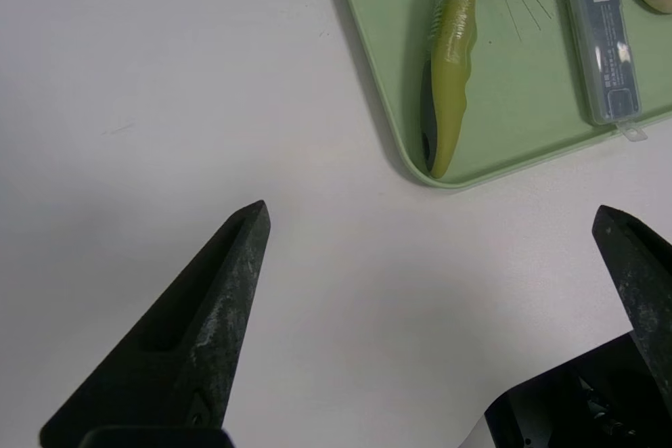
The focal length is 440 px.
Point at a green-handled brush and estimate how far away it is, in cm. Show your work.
Location: (453, 34)
Opposite edges: (423, 77), (465, 83)
Apparent size = sqrt((465 - 423)^2 + (83 - 77)^2) = 42 px
Actual size ≈ 2.6 cm
Distance = focal length * actual size / apparent size = 440 * 2.6 / 42 = 27.2 cm
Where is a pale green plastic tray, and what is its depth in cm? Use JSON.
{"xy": [528, 126], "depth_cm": 30.0}
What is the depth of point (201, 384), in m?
0.080
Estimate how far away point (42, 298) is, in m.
0.237
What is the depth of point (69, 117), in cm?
24.1
